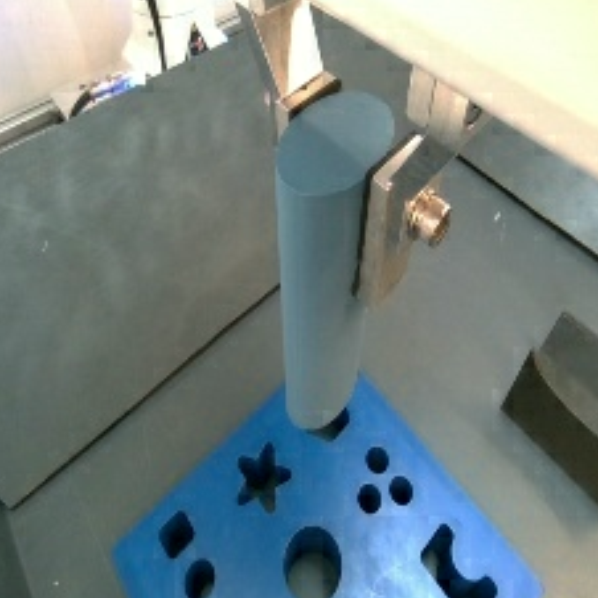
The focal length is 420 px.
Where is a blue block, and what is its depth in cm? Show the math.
Position in the image: (419, 572)
Endpoints: (141, 521), (488, 521)
Size in the image = 488 - 141 = 347 px
Physical size ~ 26.9 cm
Distance from the camera = focal length * physical size / size in the image = 420 * 26.9 / 347 = 32.6 cm
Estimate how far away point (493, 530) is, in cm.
31.7
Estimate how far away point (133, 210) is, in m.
0.408
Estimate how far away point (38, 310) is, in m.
0.369
